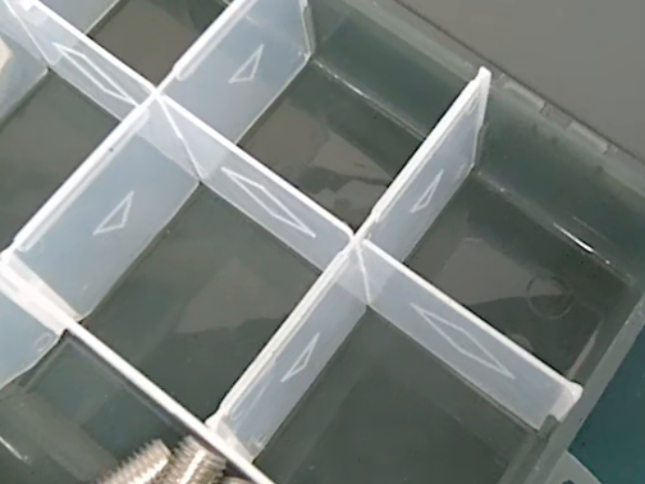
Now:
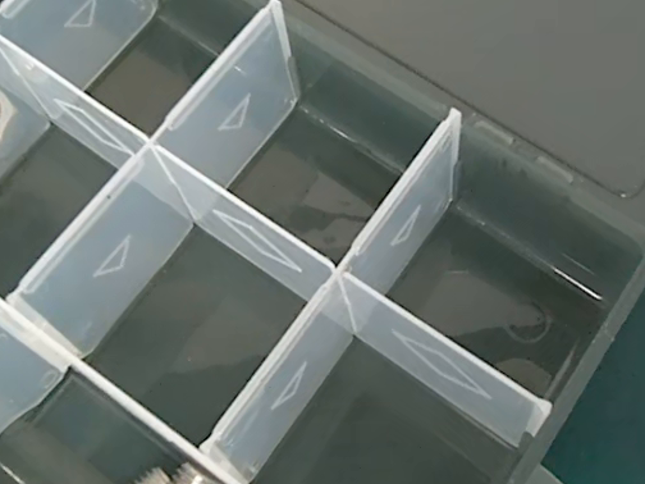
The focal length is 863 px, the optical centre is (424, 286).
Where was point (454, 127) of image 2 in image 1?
[482, 88]
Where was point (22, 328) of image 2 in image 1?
[16, 287]
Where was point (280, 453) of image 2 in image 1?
[287, 428]
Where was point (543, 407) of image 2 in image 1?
[572, 390]
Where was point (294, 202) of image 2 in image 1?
[305, 162]
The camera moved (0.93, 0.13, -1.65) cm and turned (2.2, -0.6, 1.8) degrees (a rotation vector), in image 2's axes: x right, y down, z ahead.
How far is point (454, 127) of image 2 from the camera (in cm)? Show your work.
In image 1: (482, 88)
Lens distortion: small, but non-square pixels can throw off triangulation
Depth by eye ≈ 29.0 cm
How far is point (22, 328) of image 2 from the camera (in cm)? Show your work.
In image 1: (16, 287)
Lens distortion: small
With the camera's turn undone = (16, 287) rotated by (-2.2, 0.6, -1.8) degrees = (27, 333)
Parallax in x = 27 − 22 = 5 px, too small to triangulate
Depth by eye ≈ 26.1 cm
